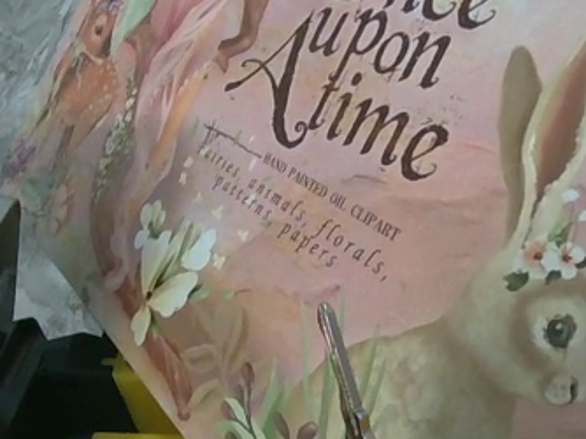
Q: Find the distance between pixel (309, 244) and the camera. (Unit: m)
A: 0.132 meters
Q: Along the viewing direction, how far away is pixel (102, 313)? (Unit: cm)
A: 18.1 centimeters
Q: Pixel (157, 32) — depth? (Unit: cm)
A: 20.4 centimeters
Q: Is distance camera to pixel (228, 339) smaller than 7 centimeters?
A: no
